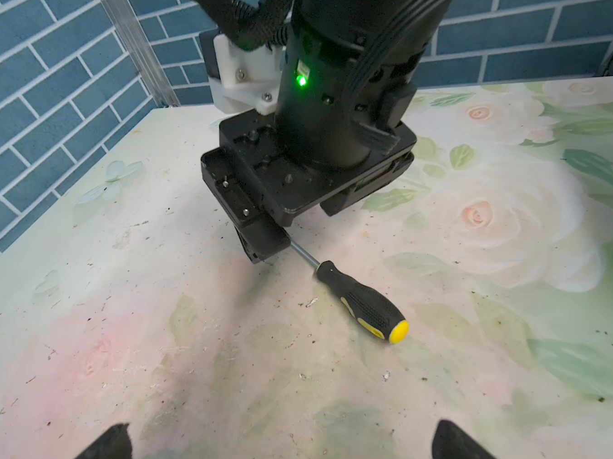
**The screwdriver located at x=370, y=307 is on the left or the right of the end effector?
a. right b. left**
a

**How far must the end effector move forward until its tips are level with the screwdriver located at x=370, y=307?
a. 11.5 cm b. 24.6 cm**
a

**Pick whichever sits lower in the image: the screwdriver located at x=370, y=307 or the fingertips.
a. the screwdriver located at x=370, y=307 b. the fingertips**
b

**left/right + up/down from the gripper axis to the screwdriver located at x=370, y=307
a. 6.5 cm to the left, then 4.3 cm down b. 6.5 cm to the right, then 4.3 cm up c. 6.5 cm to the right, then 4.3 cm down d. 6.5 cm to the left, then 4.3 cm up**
c

